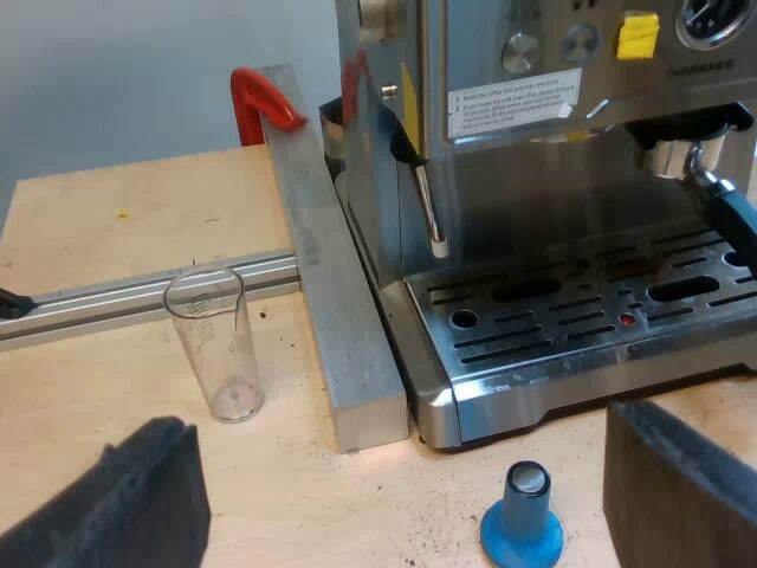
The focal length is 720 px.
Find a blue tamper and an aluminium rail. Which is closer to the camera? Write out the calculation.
Blue tamper: at (523, 521), depth ≈ 41.1 cm
Aluminium rail: at (130, 298), depth ≈ 59.8 cm
Compare the depths: 41.1 < 59.8
Closer to the camera: blue tamper
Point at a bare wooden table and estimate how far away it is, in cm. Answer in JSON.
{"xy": [107, 213], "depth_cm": 73.6}
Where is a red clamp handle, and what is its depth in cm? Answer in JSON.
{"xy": [263, 97], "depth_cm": 75.8}
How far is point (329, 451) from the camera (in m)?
0.507
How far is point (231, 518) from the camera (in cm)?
47.1
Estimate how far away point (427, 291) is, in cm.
54.3
